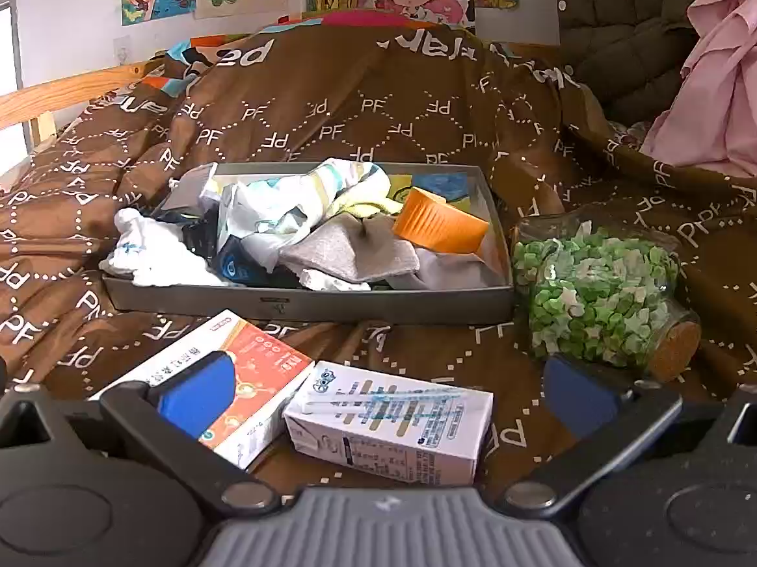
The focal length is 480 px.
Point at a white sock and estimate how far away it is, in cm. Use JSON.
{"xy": [153, 253], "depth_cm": 37.8}
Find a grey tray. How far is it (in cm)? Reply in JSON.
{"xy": [313, 306], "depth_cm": 37.3}
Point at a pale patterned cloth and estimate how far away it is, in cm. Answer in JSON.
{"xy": [293, 204], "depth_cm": 42.5}
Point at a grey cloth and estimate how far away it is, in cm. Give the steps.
Position in the image: (348, 253)
Opposite edges: (289, 248), (415, 248)
Size in the image = 415 - 289 = 126 px
Real size ≈ 10.2 cm
Depth = focal length · real size / size in the image = 480 · 10.2 / 126 = 38.9 cm
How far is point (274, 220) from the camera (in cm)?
40.3
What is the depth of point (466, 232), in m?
0.419
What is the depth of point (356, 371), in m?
0.298
